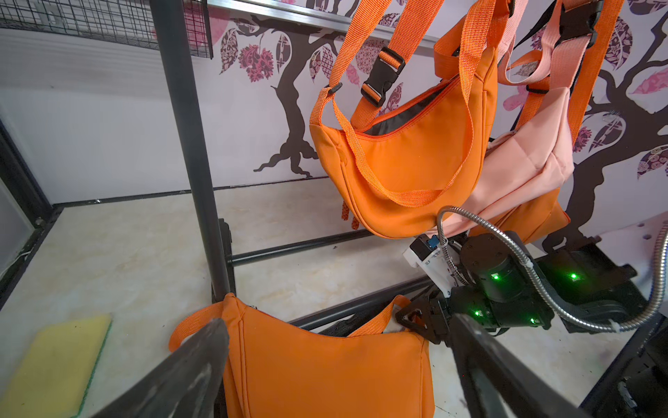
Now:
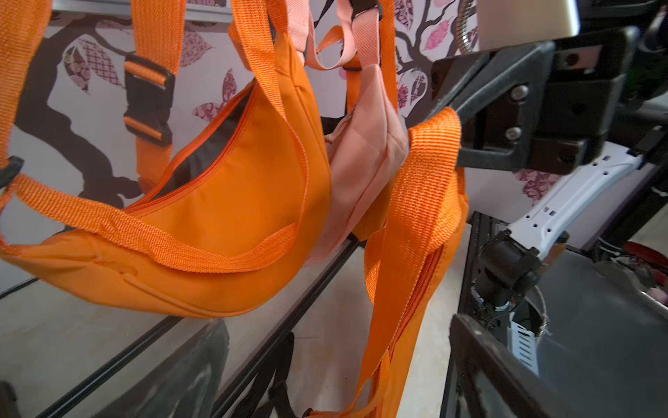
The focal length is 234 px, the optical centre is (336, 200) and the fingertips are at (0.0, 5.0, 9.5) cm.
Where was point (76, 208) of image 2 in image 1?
[341, 117]
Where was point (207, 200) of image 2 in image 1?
[383, 151]
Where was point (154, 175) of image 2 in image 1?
[361, 124]
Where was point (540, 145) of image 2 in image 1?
out of view
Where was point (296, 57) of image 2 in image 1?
[494, 67]
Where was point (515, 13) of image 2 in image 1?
out of view
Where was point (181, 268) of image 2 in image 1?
[363, 175]
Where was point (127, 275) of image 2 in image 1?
[342, 163]
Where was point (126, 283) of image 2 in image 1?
[340, 167]
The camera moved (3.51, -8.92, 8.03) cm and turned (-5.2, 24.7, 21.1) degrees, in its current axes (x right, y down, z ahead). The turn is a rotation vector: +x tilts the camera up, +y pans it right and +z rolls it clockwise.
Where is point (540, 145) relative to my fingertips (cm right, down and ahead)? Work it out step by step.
Same point in image 1: out of view, so can't triangulate
Depth ≈ 13.5 cm
Right of the camera ≈ 11.8 cm
Down from the camera ≈ -3.0 cm
Offset = (right, down, depth) - fingertips = (11.8, -3.0, 13.5) - (0.0, 5.0, 9.5) = (11.8, -8.0, 4.0) cm
Between the fingers? no
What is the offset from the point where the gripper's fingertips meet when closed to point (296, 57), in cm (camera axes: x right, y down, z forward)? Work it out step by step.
Same point in image 1: (494, 67)
Lens distortion: small, but non-square pixels can throw off triangulation
Depth ≈ 22.4 cm
Right of the camera ≈ -3.8 cm
Down from the camera ≈ -12.8 cm
Offset = (right, down, depth) - fingertips = (-3.8, -12.8, 22.4) - (0.0, 5.0, 9.5) = (-3.8, -17.8, 12.9) cm
Between the fingers? no
